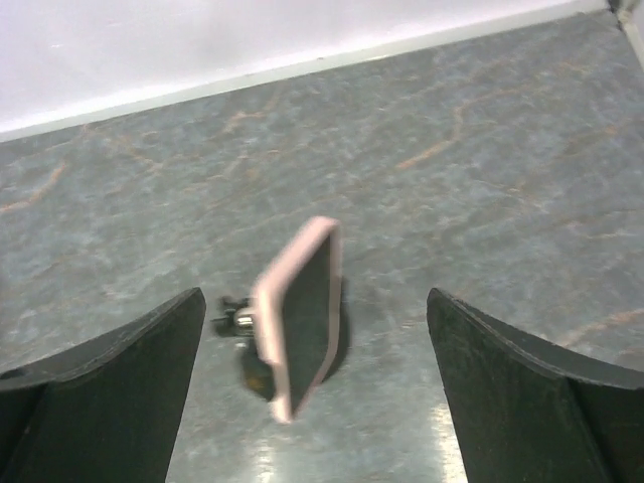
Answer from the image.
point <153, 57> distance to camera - 52.6 cm.
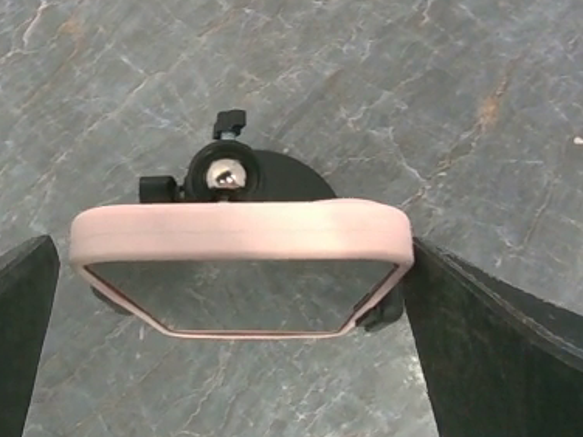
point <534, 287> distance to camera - 36.6 cm.
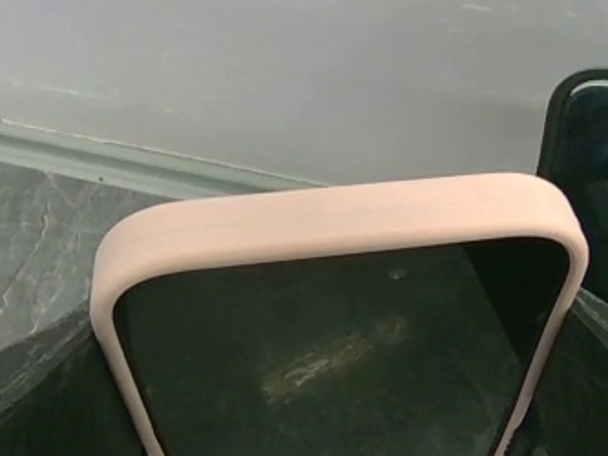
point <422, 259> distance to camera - 10.4 cm.
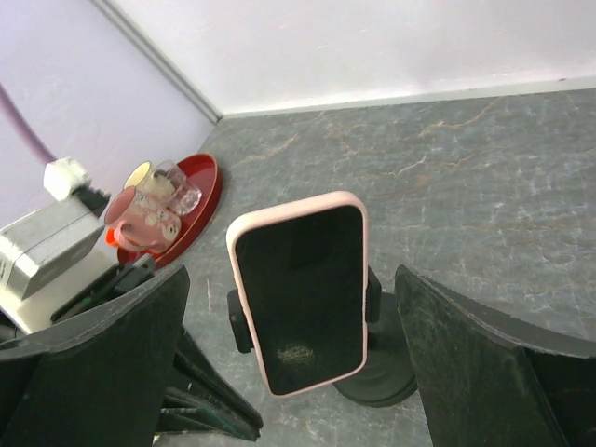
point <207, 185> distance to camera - 77.0 cm.
